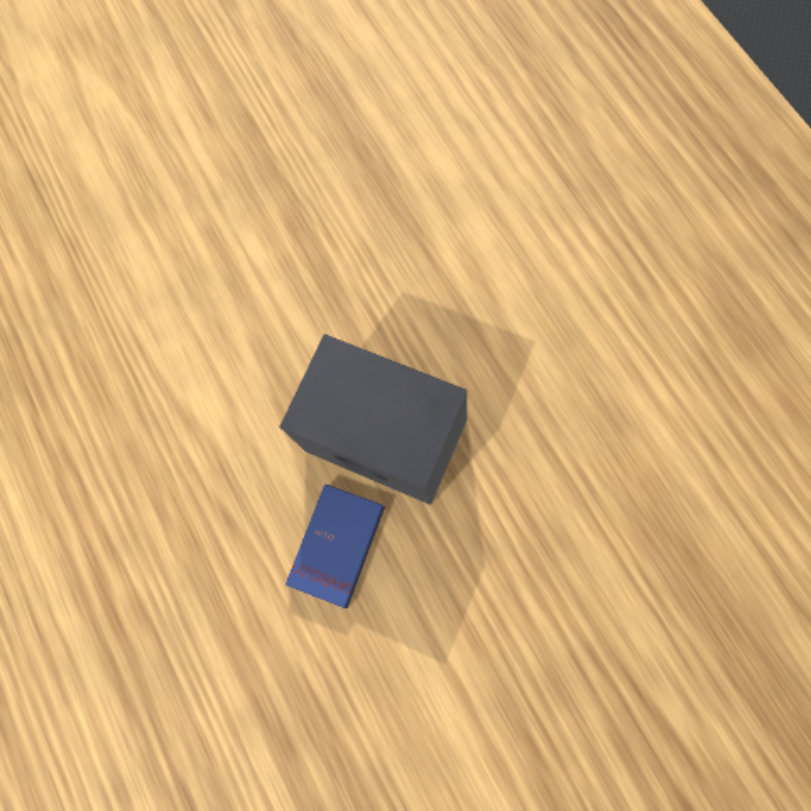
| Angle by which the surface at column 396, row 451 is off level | 0 degrees |
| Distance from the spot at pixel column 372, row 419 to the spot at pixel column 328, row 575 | 12 centimetres |
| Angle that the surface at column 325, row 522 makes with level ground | 0 degrees |
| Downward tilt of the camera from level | 75 degrees |
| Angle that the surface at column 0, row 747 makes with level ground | 0 degrees |
